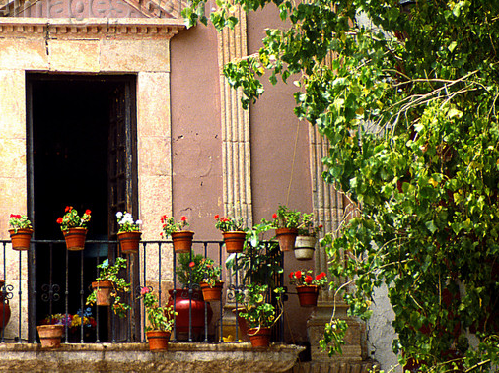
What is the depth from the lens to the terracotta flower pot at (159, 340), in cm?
1687.4
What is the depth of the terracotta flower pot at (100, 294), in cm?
1734.1
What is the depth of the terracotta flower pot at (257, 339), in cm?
1713.0
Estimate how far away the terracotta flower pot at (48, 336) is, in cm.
1663.3
